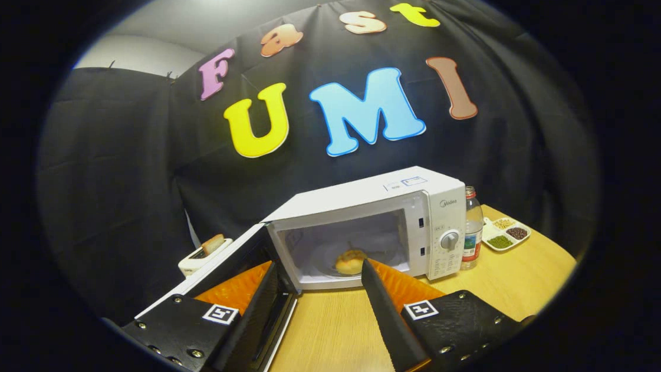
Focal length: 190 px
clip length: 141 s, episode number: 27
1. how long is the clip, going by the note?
141 s
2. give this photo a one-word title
microwave
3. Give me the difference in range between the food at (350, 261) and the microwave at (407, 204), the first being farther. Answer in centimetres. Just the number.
9.5
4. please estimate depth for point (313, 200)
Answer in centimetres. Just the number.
43.0
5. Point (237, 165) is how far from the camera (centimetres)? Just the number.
75.4
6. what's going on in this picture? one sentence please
a two-fingered gripper reaches toward an open white microwave with a bread-like item inside, on a wooden table in front of a black curtain with colorful letters.
